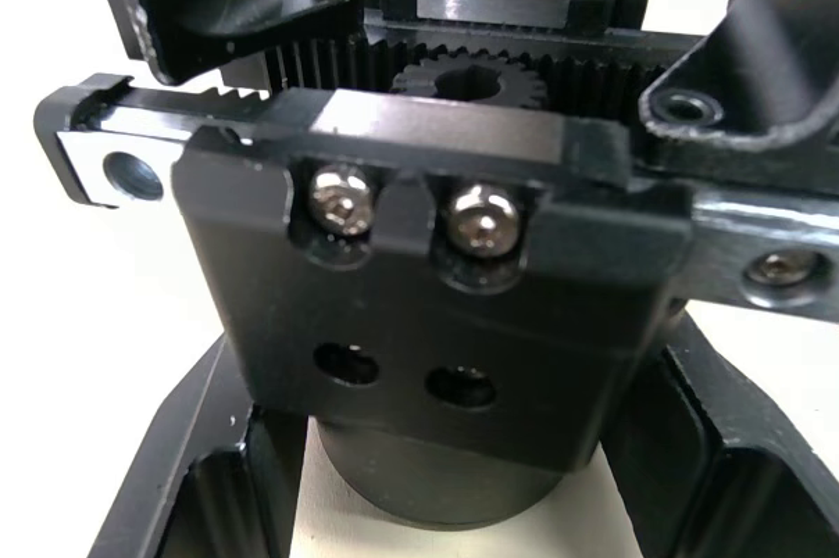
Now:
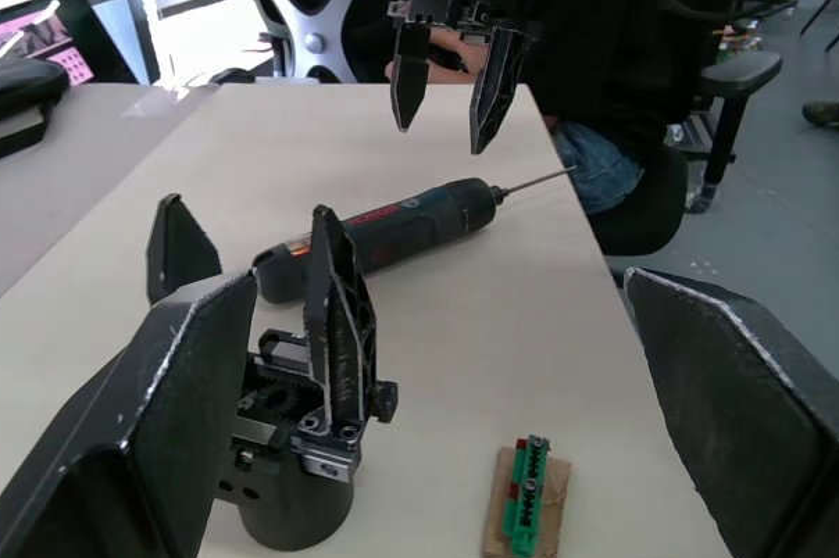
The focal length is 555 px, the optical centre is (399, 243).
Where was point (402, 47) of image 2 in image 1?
out of view
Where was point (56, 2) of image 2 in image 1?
out of view
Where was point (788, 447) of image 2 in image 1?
on the gripper
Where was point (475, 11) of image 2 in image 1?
out of view
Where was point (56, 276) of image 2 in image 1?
out of view
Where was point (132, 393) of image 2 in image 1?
on the gripper
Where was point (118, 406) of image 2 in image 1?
on the gripper
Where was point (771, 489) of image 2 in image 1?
on the gripper
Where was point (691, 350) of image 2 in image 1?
on the gripper
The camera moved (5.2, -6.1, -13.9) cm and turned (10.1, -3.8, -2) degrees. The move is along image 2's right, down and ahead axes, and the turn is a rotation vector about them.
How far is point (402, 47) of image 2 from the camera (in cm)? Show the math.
In image 1: out of view, so can't triangulate
Depth by eye ≈ 36.8 cm
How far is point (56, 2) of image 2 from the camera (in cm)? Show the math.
In image 1: out of view, so can't triangulate
Depth by eye ≈ 98.9 cm
